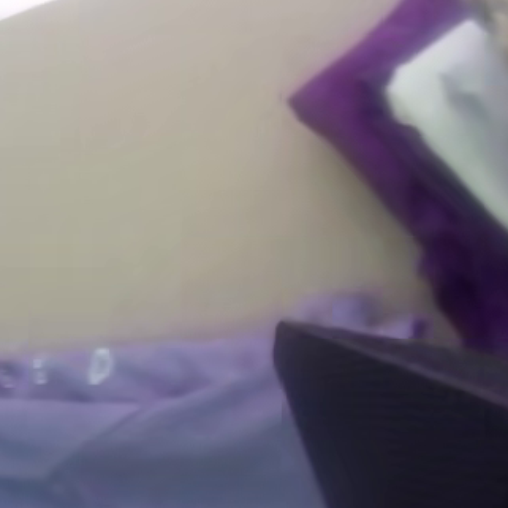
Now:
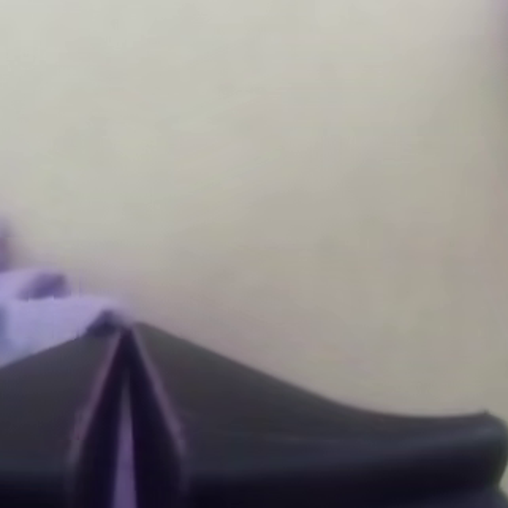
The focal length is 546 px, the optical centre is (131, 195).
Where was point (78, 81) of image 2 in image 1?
[71, 202]
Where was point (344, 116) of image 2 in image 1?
[205, 207]
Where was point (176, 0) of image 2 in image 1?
[118, 151]
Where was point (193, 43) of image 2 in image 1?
[127, 176]
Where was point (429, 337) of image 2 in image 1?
[257, 326]
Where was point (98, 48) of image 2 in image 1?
[80, 183]
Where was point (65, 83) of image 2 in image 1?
[65, 204]
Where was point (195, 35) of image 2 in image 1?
[128, 171]
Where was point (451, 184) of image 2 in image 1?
[269, 238]
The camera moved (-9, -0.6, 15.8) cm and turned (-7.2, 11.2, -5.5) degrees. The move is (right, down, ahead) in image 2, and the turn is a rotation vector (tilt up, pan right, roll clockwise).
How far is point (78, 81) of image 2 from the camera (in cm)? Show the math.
In image 1: (71, 202)
Lens distortion: small
Corrected for the turn = (71, 202) rotated by (7.2, -11.2, 5.5) degrees = (-39, 120)
Parallax in x = -39 − 78 = -117 px
Pixels from centre = -39 − 131 = -170 px
Depth = (focal length × move right − pixels from centre × move ahead) / parallax = (546 × (-9) − (-170) × 15.8) / (-117) = (-4914 − (-2686)) / (-117) = -2228 / (-117) = 19.0 cm
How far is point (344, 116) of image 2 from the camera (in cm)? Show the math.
In image 1: (205, 207)
Lens distortion: too large to triangulate
Depth by eye ≈ 17.2 cm
